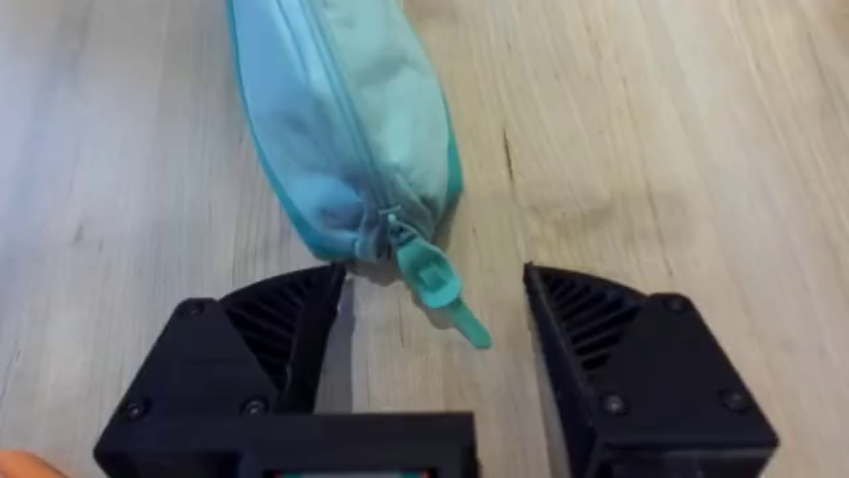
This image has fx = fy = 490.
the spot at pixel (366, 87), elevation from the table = 8.1 centimetres.
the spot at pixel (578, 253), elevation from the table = 0.0 centimetres.
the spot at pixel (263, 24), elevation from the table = 8.4 centimetres.
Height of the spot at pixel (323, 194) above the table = 4.6 centimetres.
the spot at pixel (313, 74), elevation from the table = 8.9 centimetres.
